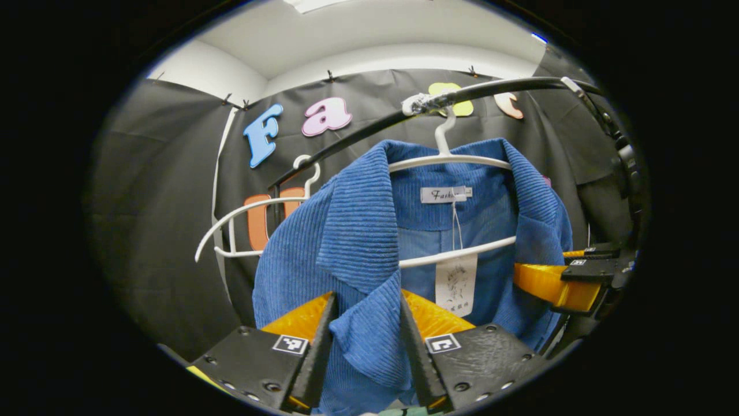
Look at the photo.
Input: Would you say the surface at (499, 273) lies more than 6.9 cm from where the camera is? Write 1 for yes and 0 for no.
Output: 1
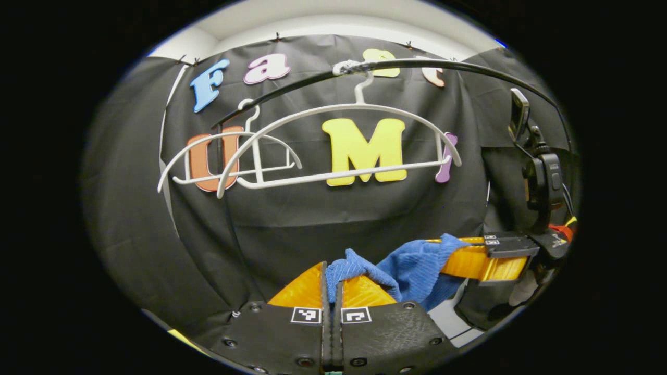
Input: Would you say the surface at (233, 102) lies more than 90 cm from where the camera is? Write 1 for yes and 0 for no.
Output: 0
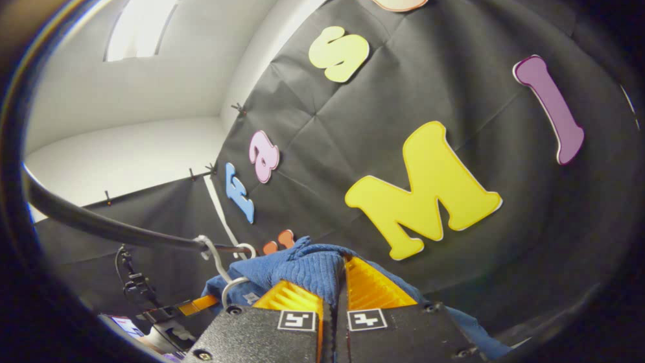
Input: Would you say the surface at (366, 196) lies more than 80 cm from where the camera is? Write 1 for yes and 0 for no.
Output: 0
